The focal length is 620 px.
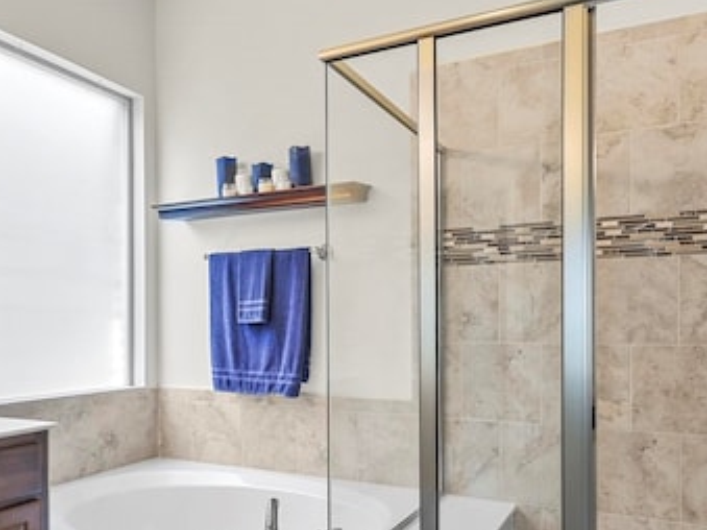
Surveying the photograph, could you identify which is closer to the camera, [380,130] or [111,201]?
[380,130]

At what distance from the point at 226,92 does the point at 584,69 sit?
1952 millimetres

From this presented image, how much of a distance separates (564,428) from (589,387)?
11cm

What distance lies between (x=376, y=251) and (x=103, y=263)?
1617 millimetres

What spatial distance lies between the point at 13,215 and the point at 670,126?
7.92 feet

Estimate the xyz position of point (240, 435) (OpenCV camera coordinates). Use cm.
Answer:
(-51, 78, 273)

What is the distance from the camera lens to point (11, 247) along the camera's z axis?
8.05 ft

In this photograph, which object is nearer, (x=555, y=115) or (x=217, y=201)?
(x=555, y=115)

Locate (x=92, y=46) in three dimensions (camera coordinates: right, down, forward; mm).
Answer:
(-1144, -943, 2793)

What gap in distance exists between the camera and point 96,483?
2445 millimetres

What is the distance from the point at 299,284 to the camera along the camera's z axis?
258cm

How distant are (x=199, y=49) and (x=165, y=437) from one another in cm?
185

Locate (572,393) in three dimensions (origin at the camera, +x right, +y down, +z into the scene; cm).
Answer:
(46, 27, 128)

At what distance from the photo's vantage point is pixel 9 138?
8.21 ft

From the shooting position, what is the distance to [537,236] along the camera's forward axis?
142 centimetres

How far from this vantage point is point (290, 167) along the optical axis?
2638 mm

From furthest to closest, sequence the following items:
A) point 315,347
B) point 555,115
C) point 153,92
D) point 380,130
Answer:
point 153,92 → point 315,347 → point 380,130 → point 555,115

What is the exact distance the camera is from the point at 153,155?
3053 mm

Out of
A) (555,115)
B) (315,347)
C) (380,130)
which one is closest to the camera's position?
(555,115)

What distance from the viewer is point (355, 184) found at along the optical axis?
189cm

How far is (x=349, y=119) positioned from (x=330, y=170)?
0.16m

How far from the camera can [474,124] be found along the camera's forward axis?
1538 millimetres

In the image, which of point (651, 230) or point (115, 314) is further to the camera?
point (115, 314)
